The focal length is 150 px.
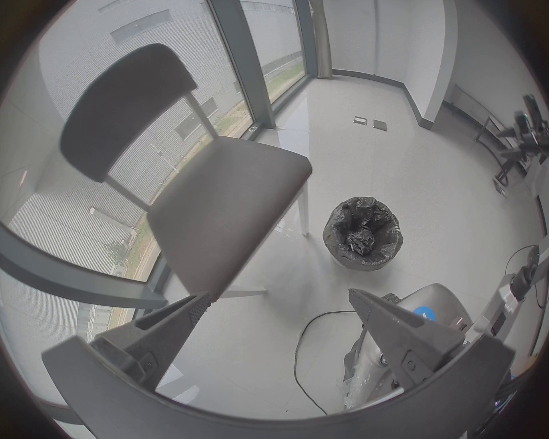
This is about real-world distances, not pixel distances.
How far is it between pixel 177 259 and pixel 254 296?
1.496 ft

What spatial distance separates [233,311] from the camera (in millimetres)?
602

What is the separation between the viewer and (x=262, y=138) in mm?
1088

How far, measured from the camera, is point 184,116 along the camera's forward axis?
2.034 feet

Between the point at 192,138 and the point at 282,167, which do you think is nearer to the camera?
the point at 282,167

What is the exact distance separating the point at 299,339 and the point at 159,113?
0.909m

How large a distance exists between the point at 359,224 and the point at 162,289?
1.078 meters

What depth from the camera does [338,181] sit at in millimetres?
787

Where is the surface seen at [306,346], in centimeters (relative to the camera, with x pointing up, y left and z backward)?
(-51.9, -13.4, -48.8)

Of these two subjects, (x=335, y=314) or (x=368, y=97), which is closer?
(x=335, y=314)

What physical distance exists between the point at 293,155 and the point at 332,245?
0.945 ft

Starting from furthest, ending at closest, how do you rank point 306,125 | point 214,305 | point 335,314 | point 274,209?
point 306,125
point 214,305
point 335,314
point 274,209

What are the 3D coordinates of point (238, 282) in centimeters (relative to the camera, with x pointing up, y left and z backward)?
(-29.8, 17.3, -66.7)

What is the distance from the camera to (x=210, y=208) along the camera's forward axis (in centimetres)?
29.8

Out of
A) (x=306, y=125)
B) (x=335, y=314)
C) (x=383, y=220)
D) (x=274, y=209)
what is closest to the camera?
(x=274, y=209)

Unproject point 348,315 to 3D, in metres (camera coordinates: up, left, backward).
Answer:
(-0.393, -0.306, -0.510)

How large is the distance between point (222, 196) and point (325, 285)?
21.35 inches

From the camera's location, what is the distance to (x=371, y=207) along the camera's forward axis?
0.441 metres

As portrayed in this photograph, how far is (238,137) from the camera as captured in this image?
1.043m

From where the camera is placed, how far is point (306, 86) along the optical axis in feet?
4.823

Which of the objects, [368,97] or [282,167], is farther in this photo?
[368,97]

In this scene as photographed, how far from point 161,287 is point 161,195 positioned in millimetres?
661

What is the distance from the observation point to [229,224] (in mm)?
271
